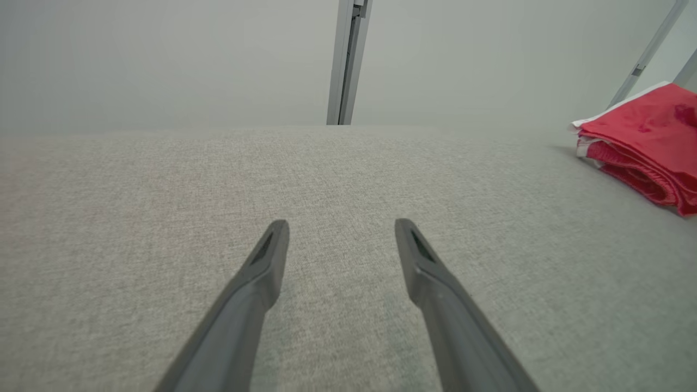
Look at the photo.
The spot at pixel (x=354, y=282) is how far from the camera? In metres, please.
around 0.132 m

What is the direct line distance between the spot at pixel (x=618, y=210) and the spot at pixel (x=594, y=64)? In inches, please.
around 34.4 in

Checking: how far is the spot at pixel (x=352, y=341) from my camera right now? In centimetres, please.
around 11.0 cm

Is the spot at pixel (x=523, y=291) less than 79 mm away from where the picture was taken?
no

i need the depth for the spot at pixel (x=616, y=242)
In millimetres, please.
around 194 mm

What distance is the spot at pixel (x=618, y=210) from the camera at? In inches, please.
around 9.3 in

